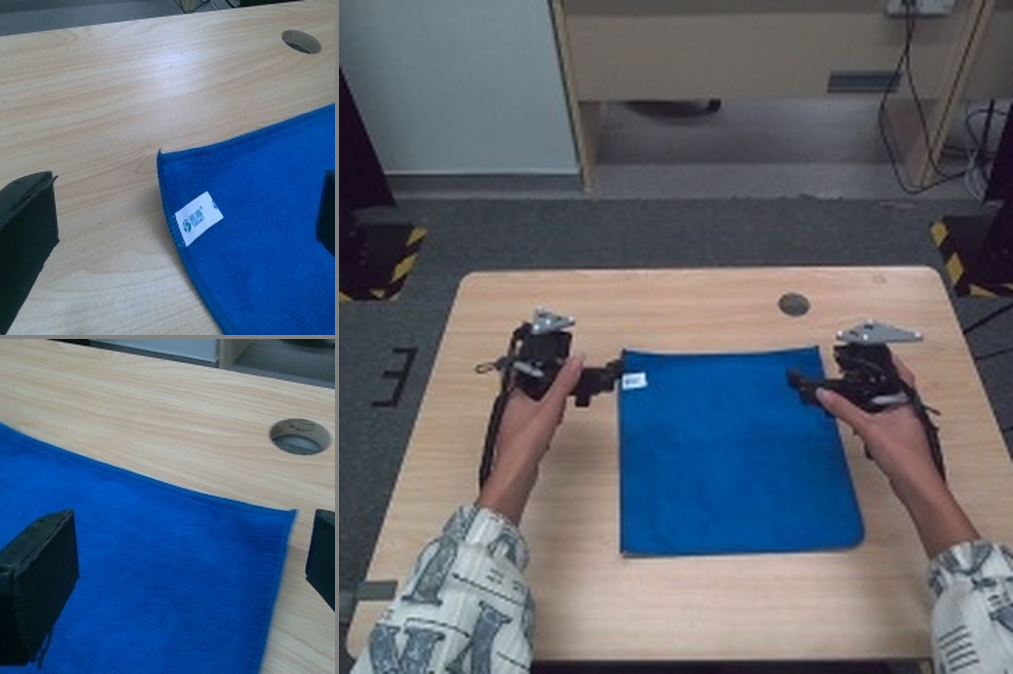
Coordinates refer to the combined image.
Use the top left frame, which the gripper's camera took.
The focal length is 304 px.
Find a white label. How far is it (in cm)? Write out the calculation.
Pixel: (200, 218)
Endpoints: (187, 205), (205, 230)
Apparent size = sqrt((205 - 187)^2 + (230 - 205)^2) = 31 px
True size ≈ 2.0 cm
Distance = focal length * true size / apparent size = 304 * 2.0 / 31 = 19.6 cm
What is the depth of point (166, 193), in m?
0.184
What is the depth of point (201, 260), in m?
0.181
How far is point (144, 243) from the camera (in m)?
0.184
